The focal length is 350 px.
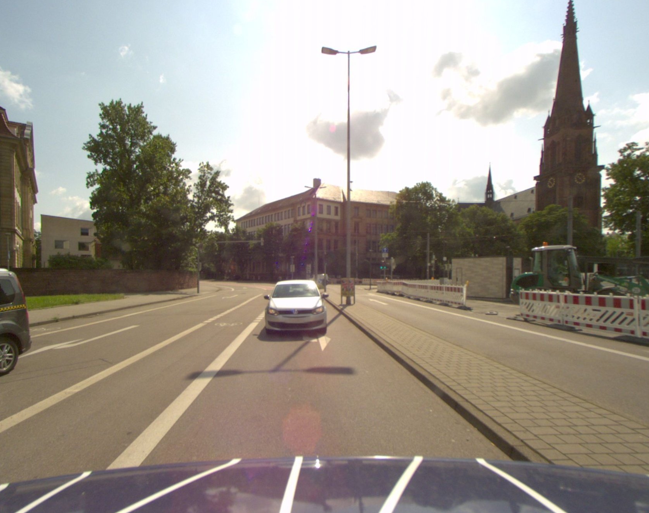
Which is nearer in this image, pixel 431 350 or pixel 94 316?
pixel 431 350

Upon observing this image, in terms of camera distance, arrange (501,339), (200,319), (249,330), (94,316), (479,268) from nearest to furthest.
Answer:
(501,339) → (249,330) → (200,319) → (94,316) → (479,268)

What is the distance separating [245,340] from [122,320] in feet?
25.9

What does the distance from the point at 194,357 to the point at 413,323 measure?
771 cm

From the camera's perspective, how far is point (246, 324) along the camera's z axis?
481 inches

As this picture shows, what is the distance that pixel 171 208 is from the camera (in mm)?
36018

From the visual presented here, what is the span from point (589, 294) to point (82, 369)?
15.8 m

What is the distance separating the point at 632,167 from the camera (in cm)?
5064

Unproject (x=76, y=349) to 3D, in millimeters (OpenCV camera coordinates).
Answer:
(-6143, 2285, 8161)

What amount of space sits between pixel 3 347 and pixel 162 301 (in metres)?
18.7

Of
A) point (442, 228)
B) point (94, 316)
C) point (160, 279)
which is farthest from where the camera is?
point (442, 228)

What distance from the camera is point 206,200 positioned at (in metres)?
43.4

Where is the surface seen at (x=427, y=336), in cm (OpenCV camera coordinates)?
(268, 213, 941)

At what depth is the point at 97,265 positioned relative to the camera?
30.3m

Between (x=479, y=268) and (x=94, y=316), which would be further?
(x=479, y=268)

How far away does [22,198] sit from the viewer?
1696 inches

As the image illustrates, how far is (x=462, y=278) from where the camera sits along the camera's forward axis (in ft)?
86.9

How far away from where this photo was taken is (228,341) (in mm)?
9022

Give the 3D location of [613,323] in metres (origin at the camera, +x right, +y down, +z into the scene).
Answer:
(9.58, 2.28, 12.41)

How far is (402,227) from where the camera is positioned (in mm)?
77345

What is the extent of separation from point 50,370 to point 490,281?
24873 millimetres

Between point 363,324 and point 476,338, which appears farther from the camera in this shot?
point 363,324

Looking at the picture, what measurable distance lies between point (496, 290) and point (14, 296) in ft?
83.1
